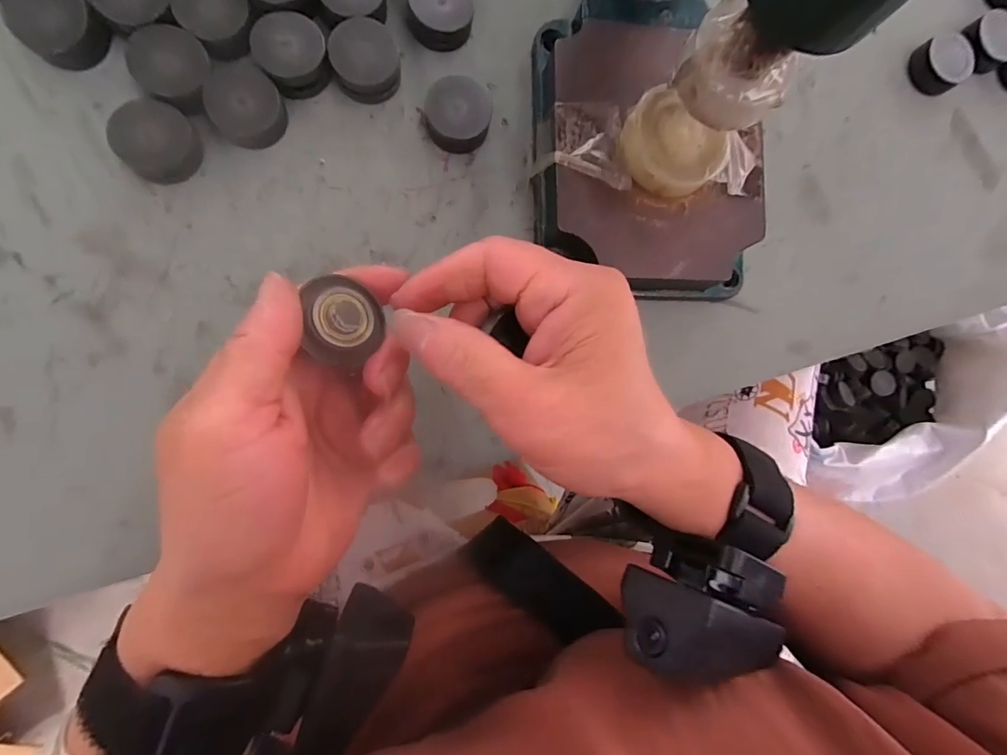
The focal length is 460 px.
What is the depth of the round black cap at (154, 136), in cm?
21.3
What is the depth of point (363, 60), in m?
0.218
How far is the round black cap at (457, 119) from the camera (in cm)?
23.5
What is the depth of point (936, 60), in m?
0.277
